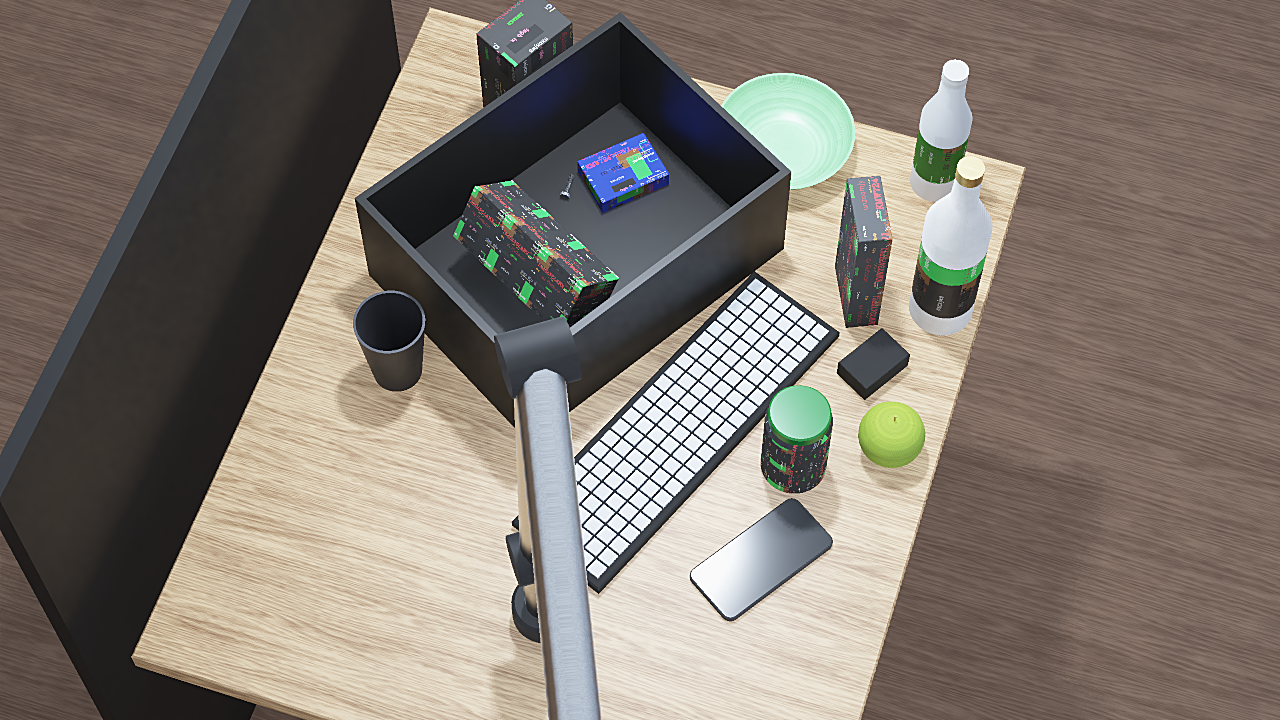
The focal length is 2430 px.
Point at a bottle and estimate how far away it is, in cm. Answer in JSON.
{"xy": [942, 135], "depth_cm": 284.5}
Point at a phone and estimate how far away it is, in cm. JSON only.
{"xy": [761, 559], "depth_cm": 272.7}
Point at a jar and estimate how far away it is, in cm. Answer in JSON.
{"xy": [796, 439], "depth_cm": 266.1}
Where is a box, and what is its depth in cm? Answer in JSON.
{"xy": [863, 251], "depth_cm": 273.0}
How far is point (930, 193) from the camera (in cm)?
295.3
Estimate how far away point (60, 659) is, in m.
3.496
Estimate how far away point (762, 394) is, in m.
2.819
